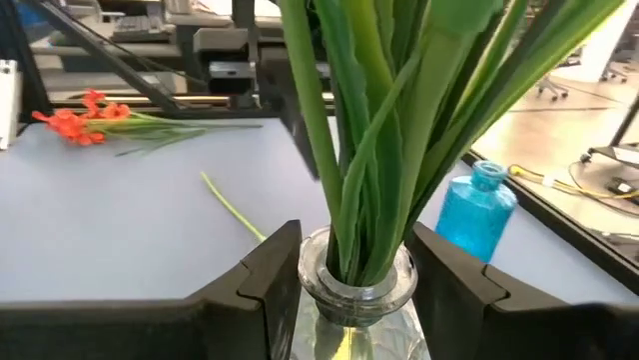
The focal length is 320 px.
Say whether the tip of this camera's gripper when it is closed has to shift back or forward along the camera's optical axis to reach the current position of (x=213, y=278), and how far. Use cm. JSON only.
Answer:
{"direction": "forward", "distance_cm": 20.5}

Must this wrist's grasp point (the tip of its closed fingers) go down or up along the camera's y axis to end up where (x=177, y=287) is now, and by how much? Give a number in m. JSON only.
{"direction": "down", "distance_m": 0.081}

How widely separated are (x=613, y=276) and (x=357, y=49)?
45.0 cm

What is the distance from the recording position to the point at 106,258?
1.065 feet

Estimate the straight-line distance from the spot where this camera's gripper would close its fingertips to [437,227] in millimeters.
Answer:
282

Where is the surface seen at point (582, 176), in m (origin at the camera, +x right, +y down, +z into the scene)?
(2.180, -0.040, 2.726)

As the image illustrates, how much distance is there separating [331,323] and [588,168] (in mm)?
3634

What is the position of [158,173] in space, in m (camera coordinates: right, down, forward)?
(-0.244, -0.011, 0.470)

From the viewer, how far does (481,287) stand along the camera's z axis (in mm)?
65

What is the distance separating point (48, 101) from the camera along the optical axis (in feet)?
1.912

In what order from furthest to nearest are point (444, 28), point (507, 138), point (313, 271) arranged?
point (507, 138)
point (313, 271)
point (444, 28)

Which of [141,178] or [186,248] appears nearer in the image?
[186,248]

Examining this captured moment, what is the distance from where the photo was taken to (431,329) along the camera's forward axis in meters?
0.084

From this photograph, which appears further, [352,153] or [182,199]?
[182,199]

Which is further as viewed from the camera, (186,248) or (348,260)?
(186,248)

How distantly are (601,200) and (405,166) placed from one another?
3169mm

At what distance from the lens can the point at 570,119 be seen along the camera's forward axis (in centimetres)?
397.1

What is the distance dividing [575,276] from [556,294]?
47 mm

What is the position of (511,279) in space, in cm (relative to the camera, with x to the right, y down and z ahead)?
(3.9, 2.1, 6.8)

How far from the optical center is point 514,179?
503mm

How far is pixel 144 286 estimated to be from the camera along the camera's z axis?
0.300 metres

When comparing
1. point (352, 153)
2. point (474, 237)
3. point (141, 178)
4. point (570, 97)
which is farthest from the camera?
point (570, 97)

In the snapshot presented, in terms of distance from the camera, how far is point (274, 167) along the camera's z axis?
1.690 feet

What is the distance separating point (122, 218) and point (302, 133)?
26.7cm

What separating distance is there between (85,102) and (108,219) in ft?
0.841

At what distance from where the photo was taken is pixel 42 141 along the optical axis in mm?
524

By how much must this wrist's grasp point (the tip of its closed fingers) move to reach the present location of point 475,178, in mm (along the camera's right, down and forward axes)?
(139, -21, 213)
